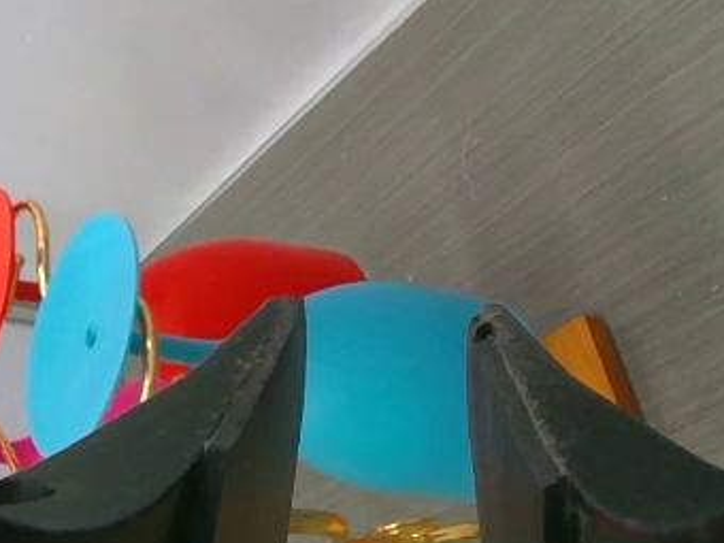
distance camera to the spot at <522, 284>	60 centimeters.
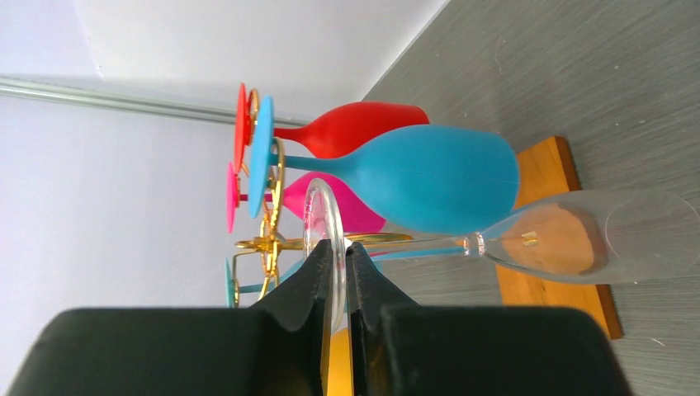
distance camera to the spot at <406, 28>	68 centimeters.
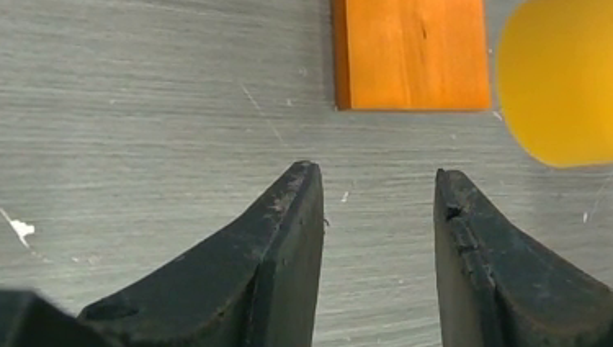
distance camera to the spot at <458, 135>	51 centimeters.
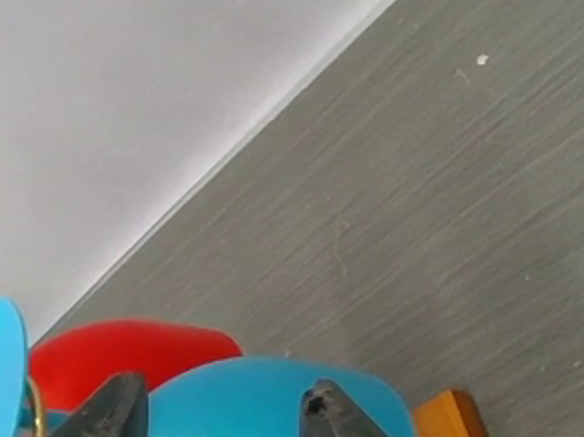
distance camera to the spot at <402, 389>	59 centimeters.
